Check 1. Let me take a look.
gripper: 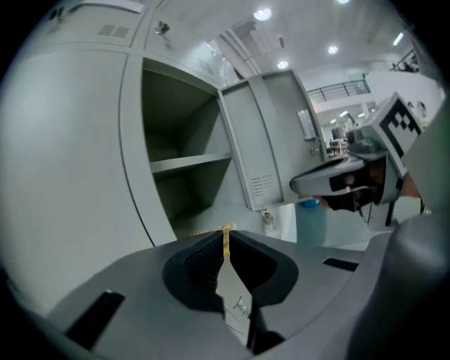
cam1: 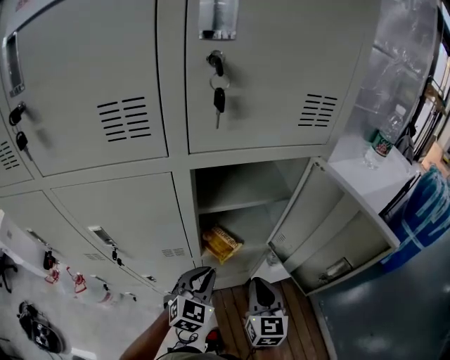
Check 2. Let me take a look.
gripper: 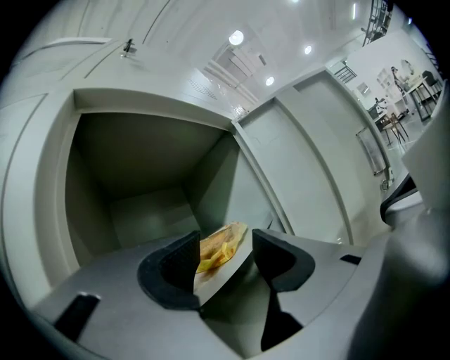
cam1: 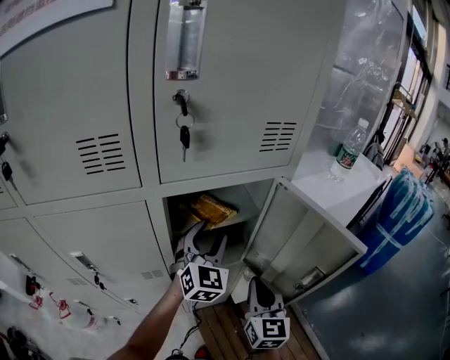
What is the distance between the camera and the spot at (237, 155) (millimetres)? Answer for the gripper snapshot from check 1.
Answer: 313
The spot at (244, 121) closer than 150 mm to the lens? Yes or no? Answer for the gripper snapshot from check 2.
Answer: No.
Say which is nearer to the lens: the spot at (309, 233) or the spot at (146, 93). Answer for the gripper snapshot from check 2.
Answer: spot at (146, 93)
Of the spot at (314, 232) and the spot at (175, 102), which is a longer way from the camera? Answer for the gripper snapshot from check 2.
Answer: spot at (314, 232)
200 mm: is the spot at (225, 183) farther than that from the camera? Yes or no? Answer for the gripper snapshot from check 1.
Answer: Yes.
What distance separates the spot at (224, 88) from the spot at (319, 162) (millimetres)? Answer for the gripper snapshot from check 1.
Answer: 369
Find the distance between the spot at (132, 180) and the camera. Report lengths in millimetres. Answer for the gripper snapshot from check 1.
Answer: 101
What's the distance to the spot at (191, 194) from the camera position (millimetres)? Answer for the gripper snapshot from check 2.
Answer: 450
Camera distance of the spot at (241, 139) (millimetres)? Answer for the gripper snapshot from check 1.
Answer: 313
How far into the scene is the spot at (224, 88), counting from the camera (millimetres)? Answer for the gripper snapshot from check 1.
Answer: 280
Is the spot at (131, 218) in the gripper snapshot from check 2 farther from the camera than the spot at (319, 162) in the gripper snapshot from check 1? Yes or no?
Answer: Yes.
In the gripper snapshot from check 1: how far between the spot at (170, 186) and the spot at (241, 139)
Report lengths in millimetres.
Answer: 433
